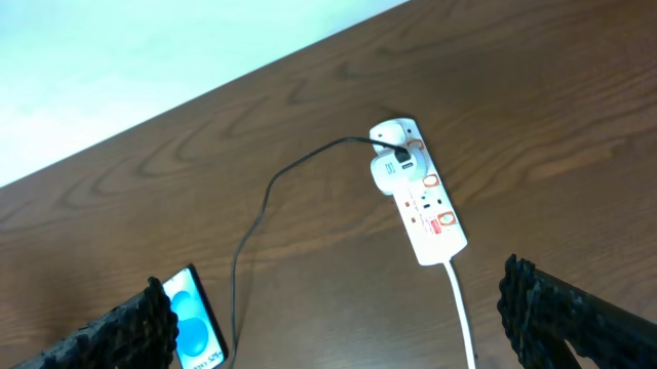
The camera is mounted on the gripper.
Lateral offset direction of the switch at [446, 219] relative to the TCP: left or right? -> Right, no doubt.
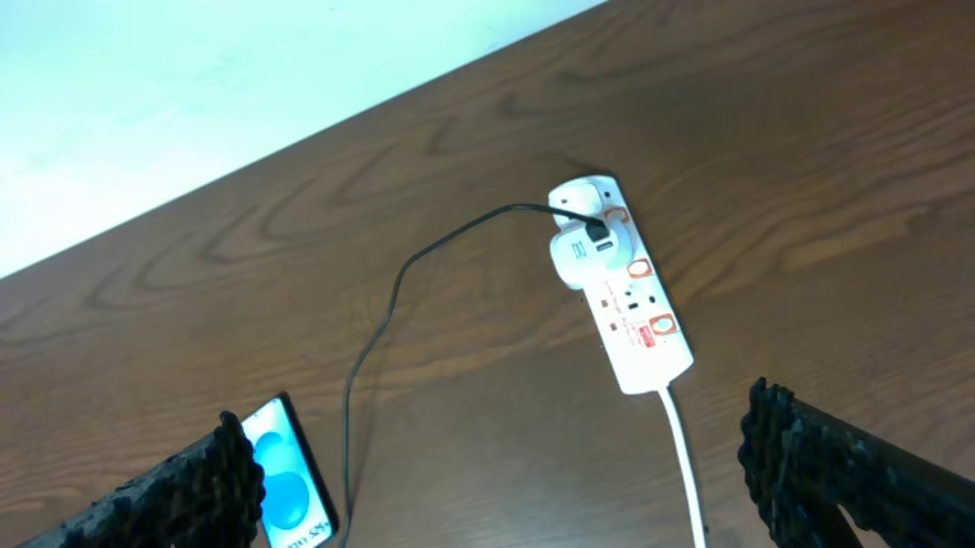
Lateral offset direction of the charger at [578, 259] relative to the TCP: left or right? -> Right, no doubt.
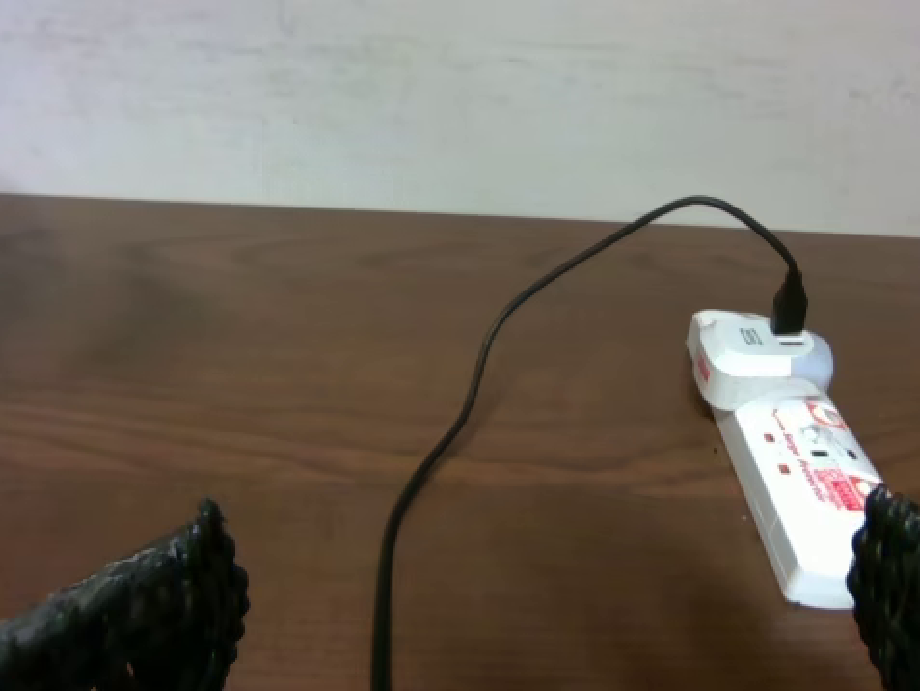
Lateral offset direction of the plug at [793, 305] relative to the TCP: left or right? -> Right, no doubt.
